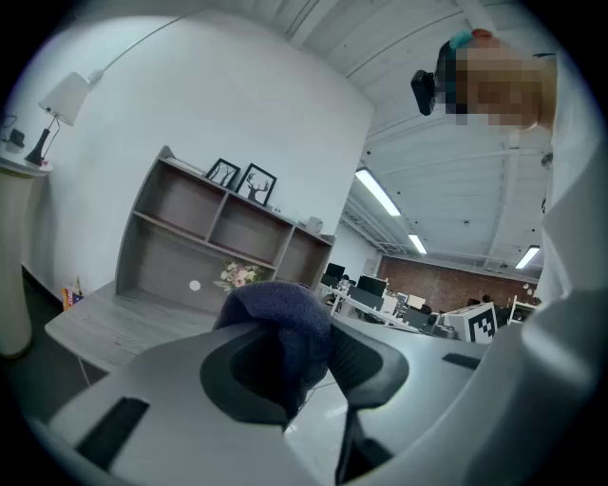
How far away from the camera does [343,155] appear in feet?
3.04

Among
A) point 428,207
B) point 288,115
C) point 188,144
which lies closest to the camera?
point 188,144

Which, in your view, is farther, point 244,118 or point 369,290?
point 369,290

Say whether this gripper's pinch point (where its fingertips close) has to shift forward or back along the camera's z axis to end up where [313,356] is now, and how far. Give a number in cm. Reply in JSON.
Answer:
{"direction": "back", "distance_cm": 2.5}

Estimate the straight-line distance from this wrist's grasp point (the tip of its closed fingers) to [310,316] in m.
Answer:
0.03

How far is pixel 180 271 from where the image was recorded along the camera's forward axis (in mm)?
520

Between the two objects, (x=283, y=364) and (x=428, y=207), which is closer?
(x=283, y=364)

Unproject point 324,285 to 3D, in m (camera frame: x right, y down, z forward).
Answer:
(0.519, 1.027, 3.530)

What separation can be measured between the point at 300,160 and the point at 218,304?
2.939 ft

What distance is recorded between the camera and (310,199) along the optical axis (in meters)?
0.83

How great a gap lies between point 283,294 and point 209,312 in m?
0.75

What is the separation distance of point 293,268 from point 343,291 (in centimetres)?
283.7

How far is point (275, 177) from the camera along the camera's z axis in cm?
70.4

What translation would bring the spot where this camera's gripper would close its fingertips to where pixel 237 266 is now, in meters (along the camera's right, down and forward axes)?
(-0.295, 0.040, 0.479)

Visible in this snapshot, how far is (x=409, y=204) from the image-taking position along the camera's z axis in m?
2.50

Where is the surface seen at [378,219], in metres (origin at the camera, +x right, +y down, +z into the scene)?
(1.996, -0.672, 3.555)

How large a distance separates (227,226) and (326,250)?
0.53 m

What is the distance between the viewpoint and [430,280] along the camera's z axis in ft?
12.11

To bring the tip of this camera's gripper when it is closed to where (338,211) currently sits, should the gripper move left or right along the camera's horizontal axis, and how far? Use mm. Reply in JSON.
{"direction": "right", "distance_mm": 229}

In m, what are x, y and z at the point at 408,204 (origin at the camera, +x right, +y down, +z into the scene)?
(2.149, -0.833, 2.527)

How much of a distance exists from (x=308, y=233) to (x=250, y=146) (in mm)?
534

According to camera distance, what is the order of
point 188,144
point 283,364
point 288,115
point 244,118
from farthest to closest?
point 288,115 > point 244,118 > point 188,144 > point 283,364

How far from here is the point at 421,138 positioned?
1163 millimetres

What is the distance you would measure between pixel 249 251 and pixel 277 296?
25.54 inches

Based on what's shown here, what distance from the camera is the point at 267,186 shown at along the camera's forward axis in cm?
67.0

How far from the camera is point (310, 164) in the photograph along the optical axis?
801 millimetres
